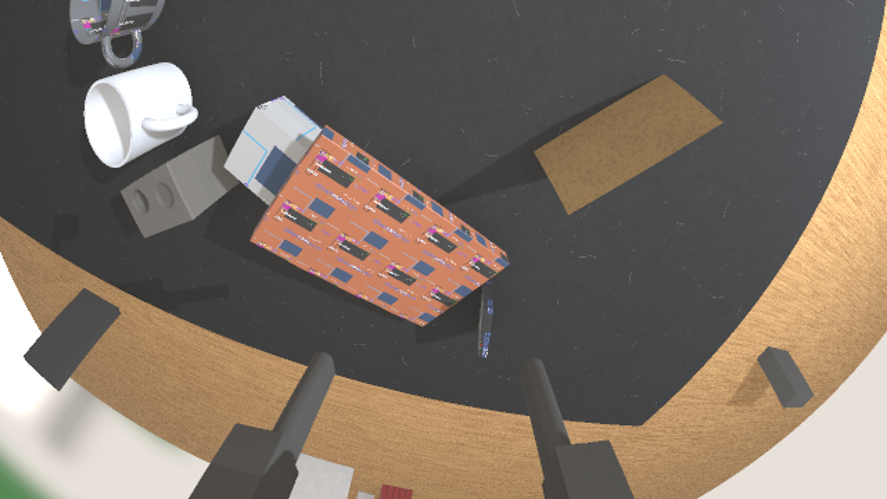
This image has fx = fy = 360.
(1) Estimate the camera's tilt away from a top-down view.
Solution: 33°.
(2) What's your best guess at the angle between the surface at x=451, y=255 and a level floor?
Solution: 15°.
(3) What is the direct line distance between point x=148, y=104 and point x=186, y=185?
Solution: 8.1 centimetres.
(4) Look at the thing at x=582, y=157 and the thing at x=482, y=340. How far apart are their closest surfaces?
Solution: 11.9 centimetres.
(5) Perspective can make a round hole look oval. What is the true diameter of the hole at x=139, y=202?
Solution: 2.7 centimetres.
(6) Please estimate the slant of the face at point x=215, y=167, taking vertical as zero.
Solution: 0°.
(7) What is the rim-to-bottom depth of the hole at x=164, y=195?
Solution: 0.5 centimetres.
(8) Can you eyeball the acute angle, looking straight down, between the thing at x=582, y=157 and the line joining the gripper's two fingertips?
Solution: 37°.
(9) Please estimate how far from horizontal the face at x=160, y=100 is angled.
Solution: 90°.
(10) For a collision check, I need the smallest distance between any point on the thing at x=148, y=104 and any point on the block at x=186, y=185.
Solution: 1.9 centimetres.
